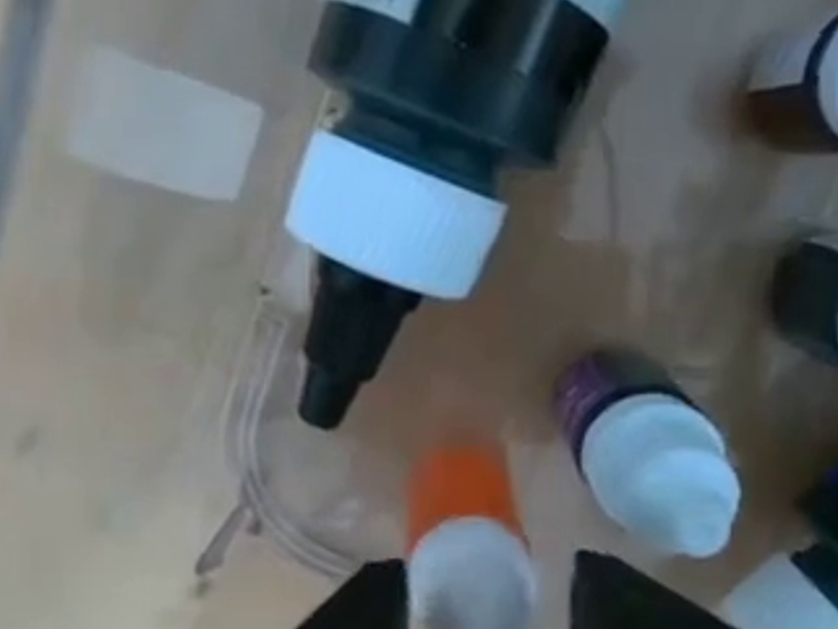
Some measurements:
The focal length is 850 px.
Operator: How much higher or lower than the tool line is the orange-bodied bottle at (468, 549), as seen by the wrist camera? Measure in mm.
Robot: 3 millimetres up.
